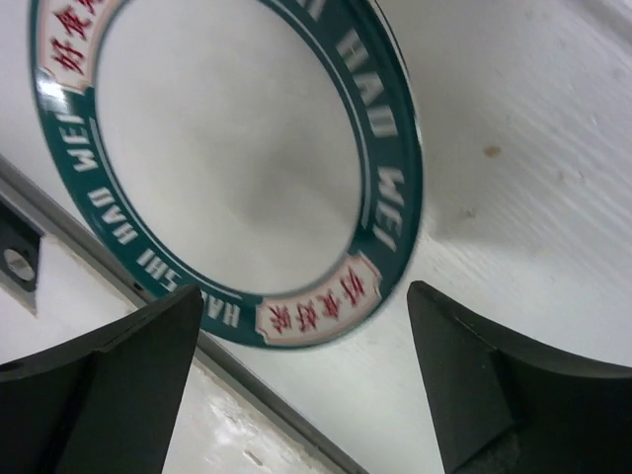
I'm trying to figure out if pixel <192, 441> or pixel <120, 159> is closer to the camera. Which? Use a full sentence.
=> In this photo, of pixel <192, 441> and pixel <120, 159>, the one closer to the camera is pixel <120, 159>.
How distant is pixel <120, 159> from pixel <11, 139>? Use inches. Use a full sentence.
=> Pixel <11, 139> and pixel <120, 159> sit about 5.2 inches from each other.
Depth to pixel <242, 324>, please. Use inches. Use a full sentence.
=> Relative to the camera, pixel <242, 324> sits at a depth of 7.8 inches.
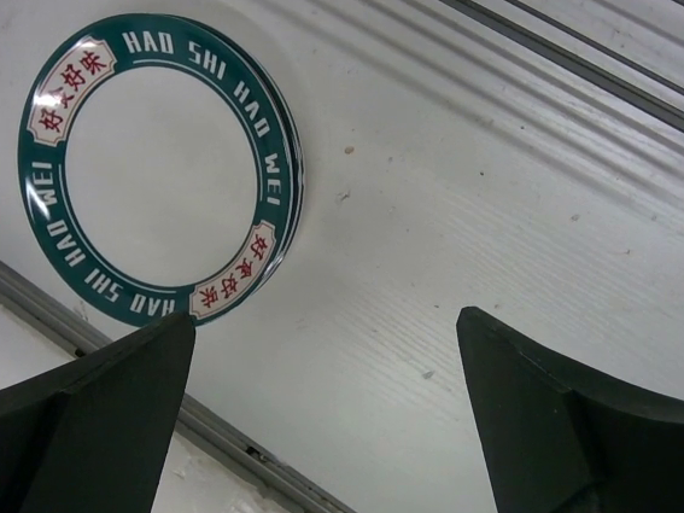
I'm trying to figure out if pixel <679, 298> or pixel <528, 350> is closer to the camera. Which? Use a full sentence.
=> In this photo, of pixel <679, 298> and pixel <528, 350>, the one closer to the camera is pixel <528, 350>.
How distant is pixel <100, 297> from pixel <196, 461>? Use inches. Use a full sentence.
=> Pixel <196, 461> and pixel <100, 297> sit about 5.6 inches from each other.
Depth to pixel <439, 231>, please. Use inches. Use a full sentence.
=> Relative to the camera, pixel <439, 231> sits at a depth of 10.7 inches.
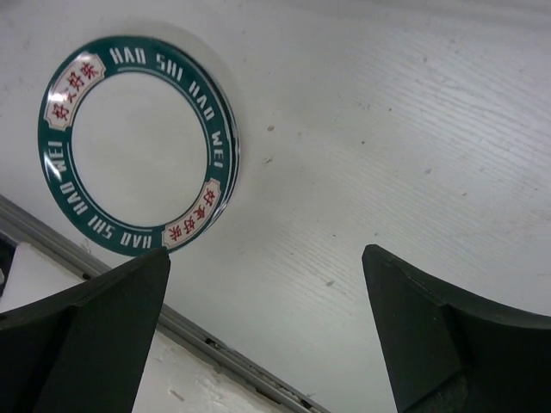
I'm trying to figure out if pixel <393, 261> or pixel <324, 188> is closer to the camera. Which? Use a full sentence.
=> In this photo, of pixel <393, 261> and pixel <324, 188>, the one closer to the camera is pixel <393, 261>.
How distant is pixel <275, 204> from pixel <138, 277>? Use inches. Use a full sentence.
=> Pixel <138, 277> and pixel <275, 204> sit about 7.3 inches from each other.
Depth to pixel <138, 277>, please. Use inches. Use a full sentence.
=> Relative to the camera, pixel <138, 277> sits at a depth of 4.6 inches.
